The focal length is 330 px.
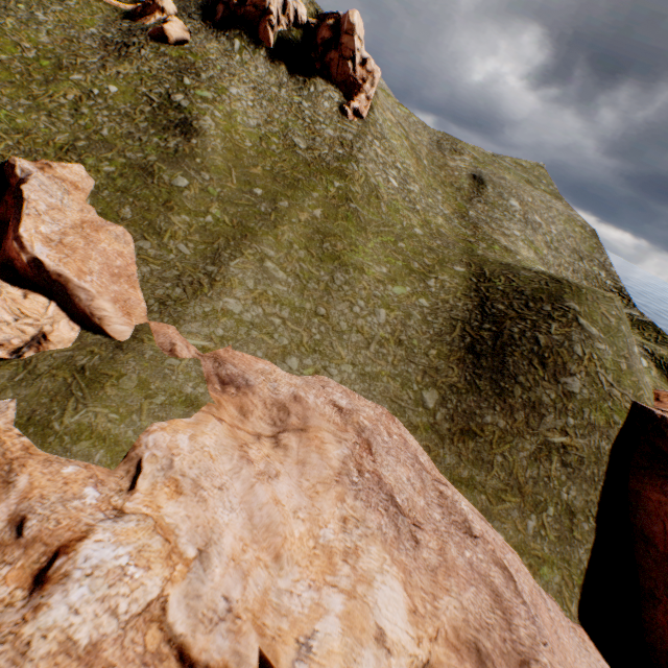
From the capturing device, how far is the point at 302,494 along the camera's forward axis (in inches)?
647

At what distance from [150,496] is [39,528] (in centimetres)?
363

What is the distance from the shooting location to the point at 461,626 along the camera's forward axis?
14.9 metres

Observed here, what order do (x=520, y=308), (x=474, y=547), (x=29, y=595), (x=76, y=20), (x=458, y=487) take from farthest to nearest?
1. (x=76, y=20)
2. (x=520, y=308)
3. (x=458, y=487)
4. (x=474, y=547)
5. (x=29, y=595)

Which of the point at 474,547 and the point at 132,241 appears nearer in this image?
the point at 474,547

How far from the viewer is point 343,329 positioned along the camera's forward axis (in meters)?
25.3

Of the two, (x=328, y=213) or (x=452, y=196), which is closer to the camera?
(x=328, y=213)

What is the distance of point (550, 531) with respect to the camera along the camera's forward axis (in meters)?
21.3

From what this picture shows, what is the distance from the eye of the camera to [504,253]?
3909 cm

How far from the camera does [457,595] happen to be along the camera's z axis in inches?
610

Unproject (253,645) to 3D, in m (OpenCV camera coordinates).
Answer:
(-2.87, 11.05, 11.84)

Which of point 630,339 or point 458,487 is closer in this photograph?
point 458,487

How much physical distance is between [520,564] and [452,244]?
30262 mm

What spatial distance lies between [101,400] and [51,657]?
32.6 feet

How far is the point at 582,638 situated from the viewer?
18906 mm

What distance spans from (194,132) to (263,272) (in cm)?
1760

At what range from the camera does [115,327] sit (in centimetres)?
1925

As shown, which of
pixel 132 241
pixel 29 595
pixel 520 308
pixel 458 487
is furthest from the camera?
pixel 520 308

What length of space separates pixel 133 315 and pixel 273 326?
28.0 ft

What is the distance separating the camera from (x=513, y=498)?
2145 centimetres

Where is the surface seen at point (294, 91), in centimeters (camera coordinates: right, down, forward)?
(-494, -3063, 4216)

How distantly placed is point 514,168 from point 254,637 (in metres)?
88.0

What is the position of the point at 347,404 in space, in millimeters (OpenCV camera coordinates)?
(809, 4367, 20703)
